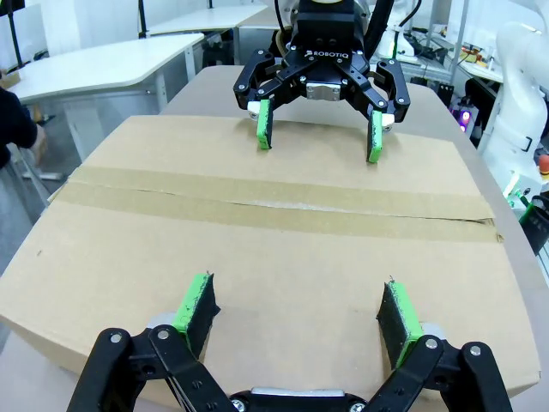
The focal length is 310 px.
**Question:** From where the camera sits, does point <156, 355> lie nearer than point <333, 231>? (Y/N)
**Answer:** Y

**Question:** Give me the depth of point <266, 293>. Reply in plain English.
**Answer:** The depth of point <266, 293> is 15.9 centimeters.

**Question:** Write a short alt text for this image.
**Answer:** Two robot grippers face each other across a large item on a table in a lab.

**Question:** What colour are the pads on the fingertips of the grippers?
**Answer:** The fingertip pads are bright green with black.

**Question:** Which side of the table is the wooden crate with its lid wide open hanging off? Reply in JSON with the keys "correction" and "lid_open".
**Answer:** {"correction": "There is no open wooden crate; the large container on the table is a closed cardboard box.", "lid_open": false}

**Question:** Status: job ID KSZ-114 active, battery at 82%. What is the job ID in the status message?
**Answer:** KSZ-114

